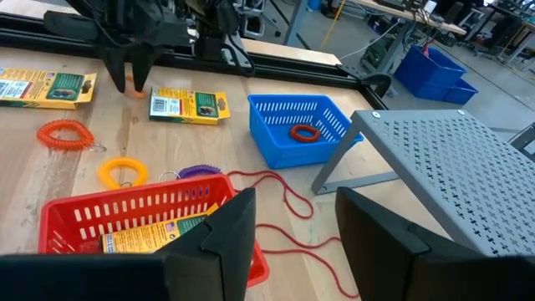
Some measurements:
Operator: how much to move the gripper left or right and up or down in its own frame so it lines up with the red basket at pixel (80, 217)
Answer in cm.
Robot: You'd move 17.1 cm left and 7.8 cm down.
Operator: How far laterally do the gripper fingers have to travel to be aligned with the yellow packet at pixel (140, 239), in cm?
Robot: Maybe 13.1 cm left.
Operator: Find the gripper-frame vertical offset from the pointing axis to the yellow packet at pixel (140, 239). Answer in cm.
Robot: The gripper should go 10.9 cm down.
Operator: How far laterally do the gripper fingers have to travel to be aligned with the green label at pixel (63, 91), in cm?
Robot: Maybe 28.9 cm left.
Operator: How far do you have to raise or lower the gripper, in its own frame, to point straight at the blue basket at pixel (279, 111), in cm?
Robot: Shift 4.0 cm down.
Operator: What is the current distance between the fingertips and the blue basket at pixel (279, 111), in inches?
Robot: I'd put it at 13.7 in.
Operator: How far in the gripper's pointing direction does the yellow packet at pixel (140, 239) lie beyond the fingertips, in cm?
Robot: Close to 10.9 cm.
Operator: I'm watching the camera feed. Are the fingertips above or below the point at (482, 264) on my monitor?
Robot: The fingertips appear above the point at (482, 264) in the photo.
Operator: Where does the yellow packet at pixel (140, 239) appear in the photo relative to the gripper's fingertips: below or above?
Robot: In the photo, the yellow packet at pixel (140, 239) is below the gripper's fingertips.
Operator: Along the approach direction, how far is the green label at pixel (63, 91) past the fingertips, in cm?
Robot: 27.1 cm or so.
